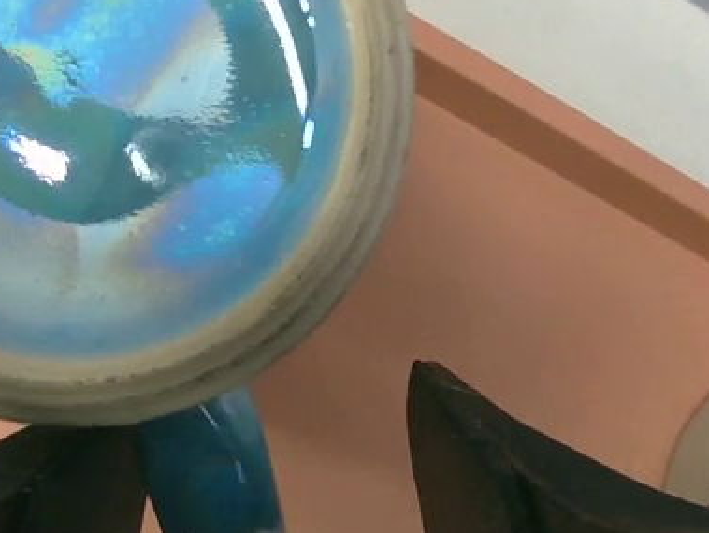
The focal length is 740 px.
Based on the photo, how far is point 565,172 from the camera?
218mm

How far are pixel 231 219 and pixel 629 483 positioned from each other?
0.056m

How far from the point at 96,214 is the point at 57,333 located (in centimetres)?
1.4

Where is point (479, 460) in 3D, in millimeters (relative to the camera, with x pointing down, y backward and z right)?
(25, -97, 16)

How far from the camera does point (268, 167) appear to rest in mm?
85

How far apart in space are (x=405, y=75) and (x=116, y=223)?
3.9 cm

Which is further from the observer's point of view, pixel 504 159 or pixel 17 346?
pixel 504 159

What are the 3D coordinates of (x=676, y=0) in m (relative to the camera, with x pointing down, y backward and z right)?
(-0.084, -0.243, 0.102)

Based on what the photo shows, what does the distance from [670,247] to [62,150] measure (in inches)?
7.77

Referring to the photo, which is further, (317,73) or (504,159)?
(504,159)

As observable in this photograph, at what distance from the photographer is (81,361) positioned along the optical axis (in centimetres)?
8.2

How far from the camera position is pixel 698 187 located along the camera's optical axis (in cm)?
20.6

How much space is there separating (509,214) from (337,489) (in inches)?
3.68

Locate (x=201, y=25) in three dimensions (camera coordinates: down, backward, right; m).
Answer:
(-0.027, -0.082, -0.017)

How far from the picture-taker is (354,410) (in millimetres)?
210

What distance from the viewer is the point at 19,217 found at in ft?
0.260

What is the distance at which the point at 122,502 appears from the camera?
117mm

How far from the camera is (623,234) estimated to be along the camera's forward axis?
0.226 meters

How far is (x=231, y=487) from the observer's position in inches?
4.48

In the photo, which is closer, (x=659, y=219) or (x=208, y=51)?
(x=208, y=51)

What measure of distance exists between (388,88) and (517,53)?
150 mm
